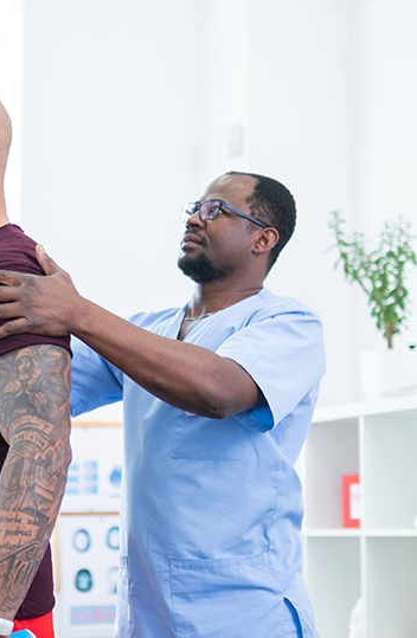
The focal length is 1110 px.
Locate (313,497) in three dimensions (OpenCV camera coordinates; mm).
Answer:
(297, 507, 3163)

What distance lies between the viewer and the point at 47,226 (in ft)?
12.0

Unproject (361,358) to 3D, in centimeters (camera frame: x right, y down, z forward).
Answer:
(41, 11, 304)

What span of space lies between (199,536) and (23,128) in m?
2.29

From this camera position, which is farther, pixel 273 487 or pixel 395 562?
pixel 395 562

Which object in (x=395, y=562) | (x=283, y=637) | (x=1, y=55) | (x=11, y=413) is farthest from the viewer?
(x=1, y=55)

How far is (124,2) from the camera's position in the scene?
3.90 m

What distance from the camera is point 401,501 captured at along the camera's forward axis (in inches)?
116

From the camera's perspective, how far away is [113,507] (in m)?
3.53

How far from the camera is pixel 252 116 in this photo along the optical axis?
3666mm

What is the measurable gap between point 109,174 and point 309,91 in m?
0.73

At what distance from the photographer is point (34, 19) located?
3.76 m

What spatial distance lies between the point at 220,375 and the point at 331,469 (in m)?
1.74

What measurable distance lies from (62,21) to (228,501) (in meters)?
2.55

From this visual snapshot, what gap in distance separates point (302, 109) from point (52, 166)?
0.86 metres

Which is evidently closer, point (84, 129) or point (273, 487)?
point (273, 487)

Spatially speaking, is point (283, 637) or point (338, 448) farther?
point (338, 448)

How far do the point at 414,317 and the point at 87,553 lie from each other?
4.09ft

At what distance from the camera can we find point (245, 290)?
1.90m

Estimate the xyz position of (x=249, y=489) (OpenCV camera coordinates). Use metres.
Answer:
(0.06, 0.26, 1.67)

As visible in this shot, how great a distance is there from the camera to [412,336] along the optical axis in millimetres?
3365

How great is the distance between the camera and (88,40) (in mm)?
3825

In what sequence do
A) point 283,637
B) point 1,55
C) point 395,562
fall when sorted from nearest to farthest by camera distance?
1. point 283,637
2. point 395,562
3. point 1,55
